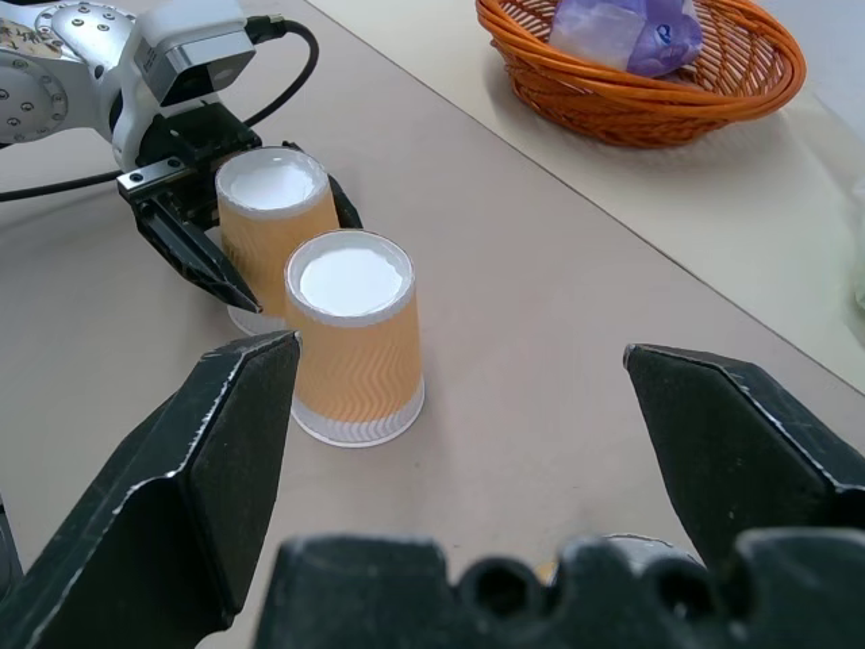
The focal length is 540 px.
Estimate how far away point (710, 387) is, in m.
0.077
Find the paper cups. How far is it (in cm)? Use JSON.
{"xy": [349, 338], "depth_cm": 21.3}
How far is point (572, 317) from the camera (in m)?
0.327
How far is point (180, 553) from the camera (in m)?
0.061
